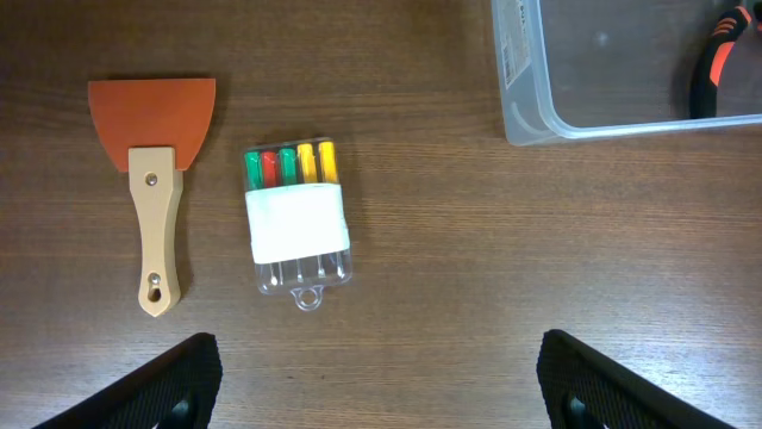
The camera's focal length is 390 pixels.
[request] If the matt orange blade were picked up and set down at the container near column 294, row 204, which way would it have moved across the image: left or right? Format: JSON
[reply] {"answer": "right"}
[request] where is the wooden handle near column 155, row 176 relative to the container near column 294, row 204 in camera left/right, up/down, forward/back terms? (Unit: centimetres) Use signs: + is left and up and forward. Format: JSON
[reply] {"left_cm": 11.0, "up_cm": 2.1, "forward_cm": 1.3}
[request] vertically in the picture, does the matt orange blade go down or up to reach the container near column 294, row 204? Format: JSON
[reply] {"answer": "down"}
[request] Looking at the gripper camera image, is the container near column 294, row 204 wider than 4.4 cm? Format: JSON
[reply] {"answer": true}
